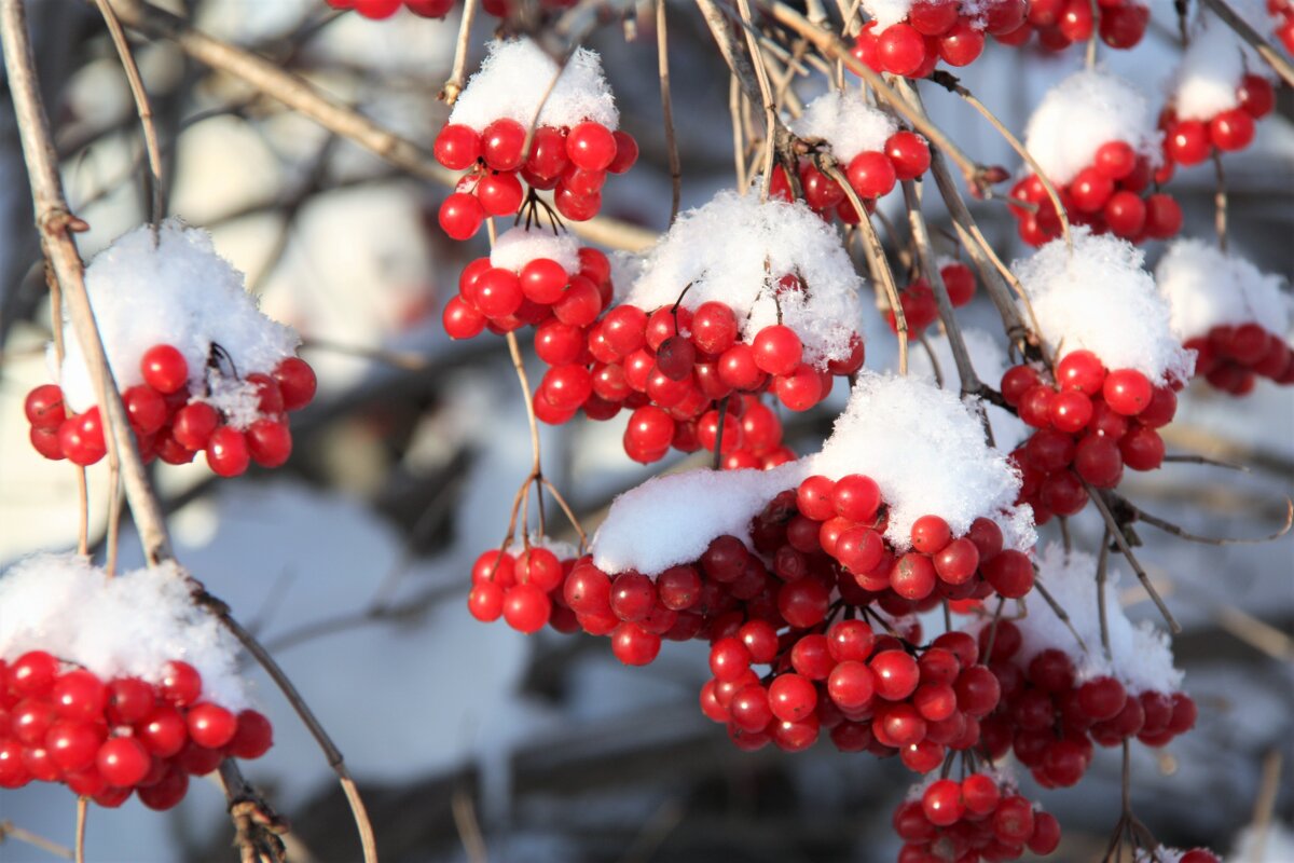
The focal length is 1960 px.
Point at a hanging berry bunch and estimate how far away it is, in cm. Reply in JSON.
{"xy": [176, 361], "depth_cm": 41.9}
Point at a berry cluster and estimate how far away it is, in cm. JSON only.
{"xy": [182, 414], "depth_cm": 42.2}
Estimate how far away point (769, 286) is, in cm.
42.8
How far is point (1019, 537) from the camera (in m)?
0.426
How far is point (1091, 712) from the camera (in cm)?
47.6
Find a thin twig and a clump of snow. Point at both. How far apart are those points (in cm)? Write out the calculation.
Thin twig: at (1131, 557), depth ~ 46.3 cm
Clump of snow: at (169, 311), depth ~ 42.7 cm
Offset in the image plane ~ 22.5 cm
Depth offset = 46.3 - 42.7 = 3.6 cm
Distance = sqrt(offset in the image plane**2 + depth offset**2) = sqrt(22.5**2 + 3.6**2) = 22.8 cm
